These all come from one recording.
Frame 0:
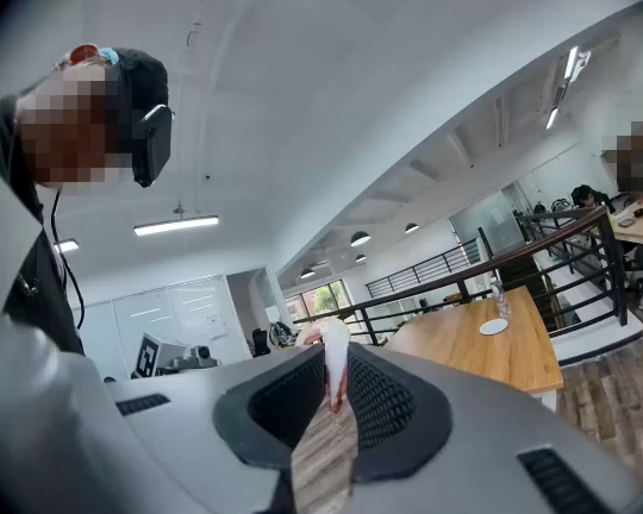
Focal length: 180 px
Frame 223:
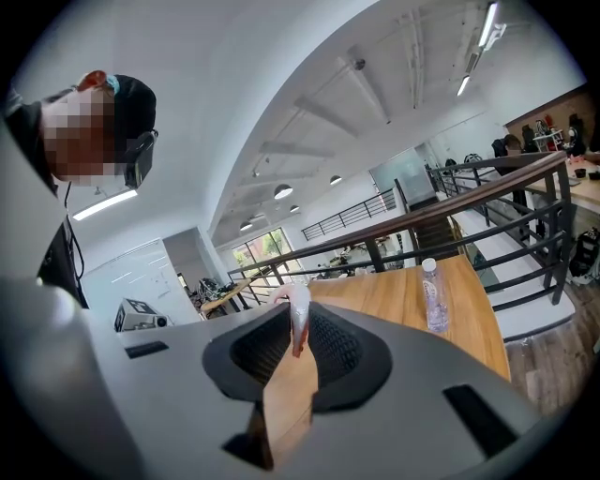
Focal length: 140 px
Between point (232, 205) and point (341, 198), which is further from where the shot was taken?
point (341, 198)
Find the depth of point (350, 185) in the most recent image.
4.87 m
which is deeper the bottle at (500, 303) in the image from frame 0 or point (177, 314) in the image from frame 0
point (177, 314) in the image from frame 0
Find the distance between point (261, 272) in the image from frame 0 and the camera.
3.19 m
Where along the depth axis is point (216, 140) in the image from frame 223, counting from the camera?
1.18 m
